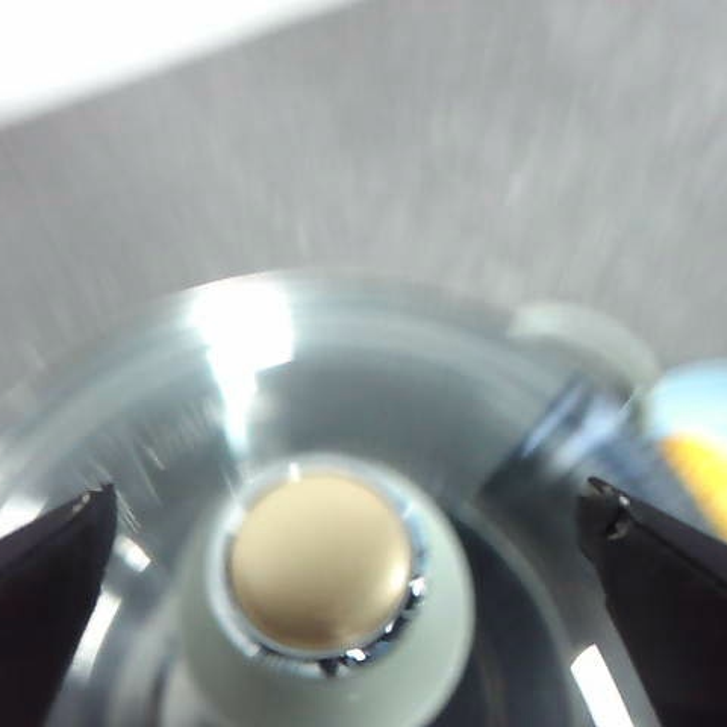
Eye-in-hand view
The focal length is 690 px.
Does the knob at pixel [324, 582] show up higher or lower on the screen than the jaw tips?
lower
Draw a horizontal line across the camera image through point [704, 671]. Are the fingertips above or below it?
above
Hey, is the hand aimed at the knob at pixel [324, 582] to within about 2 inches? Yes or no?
yes
